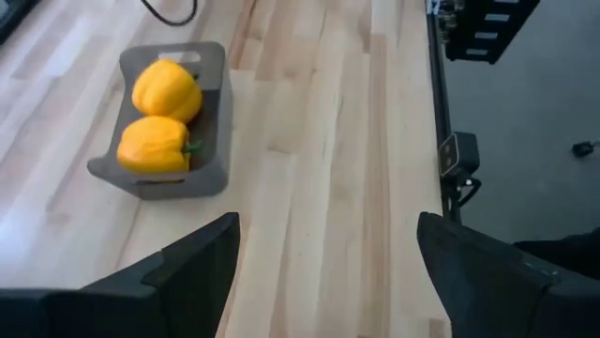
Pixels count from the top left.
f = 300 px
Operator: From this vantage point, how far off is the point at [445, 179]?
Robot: 378 millimeters
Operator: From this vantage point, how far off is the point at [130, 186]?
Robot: 341 millimeters
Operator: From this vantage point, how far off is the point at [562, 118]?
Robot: 1418 millimeters
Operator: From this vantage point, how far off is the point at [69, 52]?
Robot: 511 millimeters
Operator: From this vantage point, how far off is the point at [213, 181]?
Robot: 353 millimeters
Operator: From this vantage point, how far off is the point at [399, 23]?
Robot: 534 millimeters
